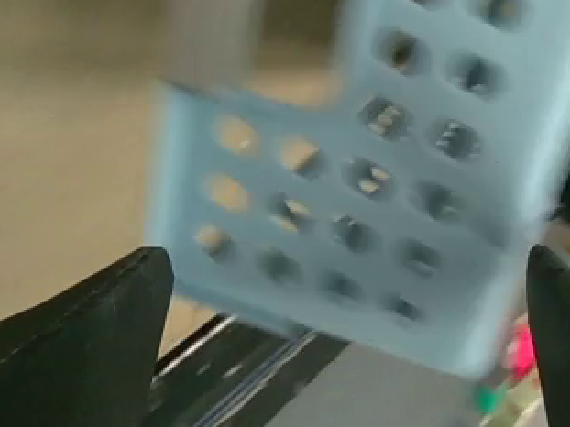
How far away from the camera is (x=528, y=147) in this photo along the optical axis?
146mm

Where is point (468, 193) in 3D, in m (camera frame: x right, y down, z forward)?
(0.040, -0.004, 0.154)

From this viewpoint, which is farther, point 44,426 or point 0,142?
point 0,142

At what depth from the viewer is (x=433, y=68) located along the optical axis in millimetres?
147

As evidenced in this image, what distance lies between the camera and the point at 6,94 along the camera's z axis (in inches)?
9.65

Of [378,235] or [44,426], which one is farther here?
[378,235]

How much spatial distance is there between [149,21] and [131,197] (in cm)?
7.5

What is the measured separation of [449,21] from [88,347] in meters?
0.09

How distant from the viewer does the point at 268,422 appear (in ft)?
1.59

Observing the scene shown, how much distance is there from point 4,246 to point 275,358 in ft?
0.71

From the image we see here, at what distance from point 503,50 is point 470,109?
14mm

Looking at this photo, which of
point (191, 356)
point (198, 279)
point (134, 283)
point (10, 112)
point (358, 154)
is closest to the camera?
point (134, 283)

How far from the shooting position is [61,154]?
0.27 metres

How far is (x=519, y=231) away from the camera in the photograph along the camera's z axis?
154mm

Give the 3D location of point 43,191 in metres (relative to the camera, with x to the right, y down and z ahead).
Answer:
(-0.087, -0.009, 0.275)

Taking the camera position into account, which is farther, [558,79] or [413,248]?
[413,248]

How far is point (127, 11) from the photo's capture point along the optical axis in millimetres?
263

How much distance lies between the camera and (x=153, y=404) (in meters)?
0.38

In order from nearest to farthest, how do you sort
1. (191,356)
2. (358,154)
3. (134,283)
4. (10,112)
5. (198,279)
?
(134,283), (358,154), (198,279), (10,112), (191,356)

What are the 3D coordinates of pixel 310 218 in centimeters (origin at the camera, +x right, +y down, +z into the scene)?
(0.6, 0.1, 17.0)

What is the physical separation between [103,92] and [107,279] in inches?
6.33

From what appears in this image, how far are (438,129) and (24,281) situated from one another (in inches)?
7.65

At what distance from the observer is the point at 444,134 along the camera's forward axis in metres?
0.15
